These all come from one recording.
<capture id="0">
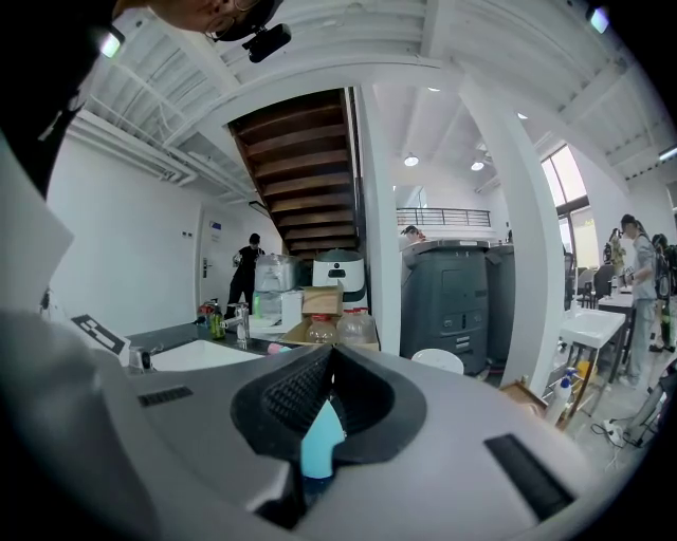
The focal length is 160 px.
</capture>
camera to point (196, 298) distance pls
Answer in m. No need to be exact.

Around 2.0 m

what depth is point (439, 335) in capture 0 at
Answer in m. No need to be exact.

Around 0.8 m

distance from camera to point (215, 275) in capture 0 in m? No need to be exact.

Around 2.5 m

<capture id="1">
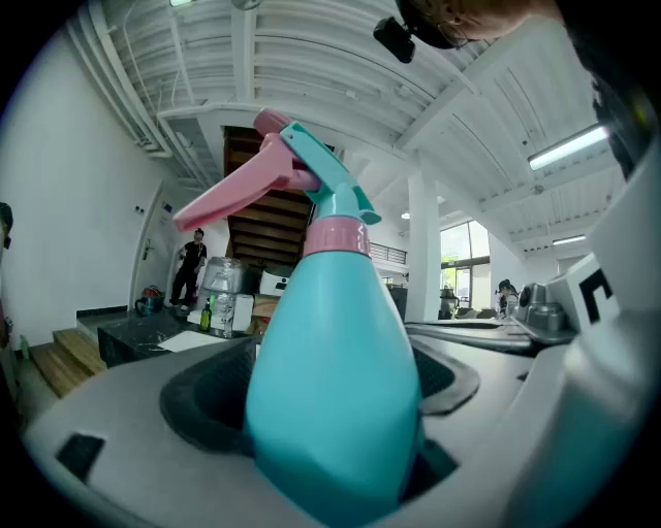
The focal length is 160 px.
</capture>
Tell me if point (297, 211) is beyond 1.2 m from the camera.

Yes

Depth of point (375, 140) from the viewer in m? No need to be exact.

Around 1.3 m

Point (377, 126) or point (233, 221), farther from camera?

Point (233, 221)

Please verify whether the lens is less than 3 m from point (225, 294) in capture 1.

Yes

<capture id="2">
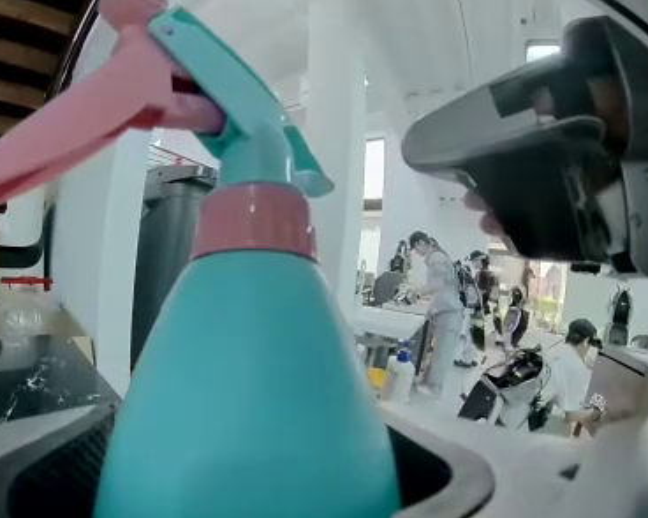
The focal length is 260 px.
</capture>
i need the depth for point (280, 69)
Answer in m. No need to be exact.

Around 5.0 m

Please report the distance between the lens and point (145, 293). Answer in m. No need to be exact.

Around 0.8 m

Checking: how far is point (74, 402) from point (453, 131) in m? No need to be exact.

Around 0.3 m

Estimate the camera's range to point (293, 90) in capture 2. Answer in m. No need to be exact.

Around 5.7 m

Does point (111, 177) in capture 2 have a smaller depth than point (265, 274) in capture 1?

Yes

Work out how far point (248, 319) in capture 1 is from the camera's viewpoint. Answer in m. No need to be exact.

Around 1.4 m

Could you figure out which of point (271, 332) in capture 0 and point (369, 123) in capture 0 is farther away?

Point (271, 332) in capture 0

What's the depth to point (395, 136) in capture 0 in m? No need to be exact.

Around 4.4 m

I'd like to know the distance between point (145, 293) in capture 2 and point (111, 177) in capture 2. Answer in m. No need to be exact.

Around 0.4 m

